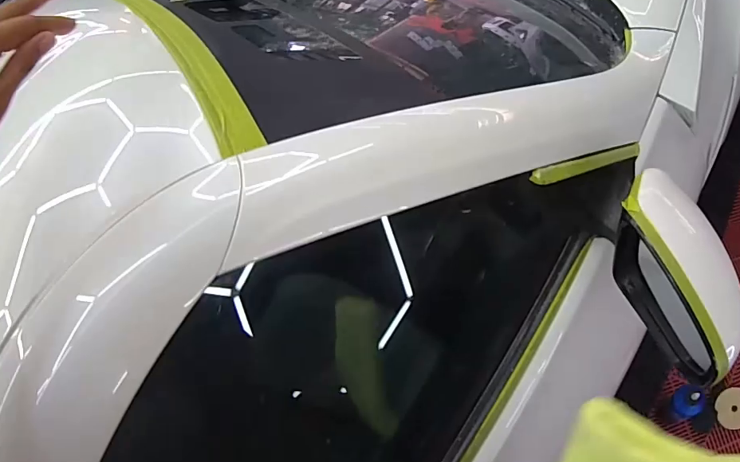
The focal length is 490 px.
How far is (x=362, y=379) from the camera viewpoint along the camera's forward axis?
0.55 meters

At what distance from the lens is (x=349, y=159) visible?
34.8 cm

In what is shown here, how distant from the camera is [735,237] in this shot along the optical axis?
132.9cm

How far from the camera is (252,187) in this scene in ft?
1.06

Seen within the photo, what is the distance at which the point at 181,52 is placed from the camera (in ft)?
1.37

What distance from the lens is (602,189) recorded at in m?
0.52

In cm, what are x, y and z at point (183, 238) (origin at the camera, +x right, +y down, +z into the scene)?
(-12.6, 0.5, 31.4)

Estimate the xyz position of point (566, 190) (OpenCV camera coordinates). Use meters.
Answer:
(0.204, -0.042, 0.483)

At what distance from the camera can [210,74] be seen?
0.40 meters

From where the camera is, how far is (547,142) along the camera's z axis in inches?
18.16

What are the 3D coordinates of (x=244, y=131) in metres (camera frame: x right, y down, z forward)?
(-0.097, -0.073, 0.357)

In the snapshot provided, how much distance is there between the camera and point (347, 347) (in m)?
0.56
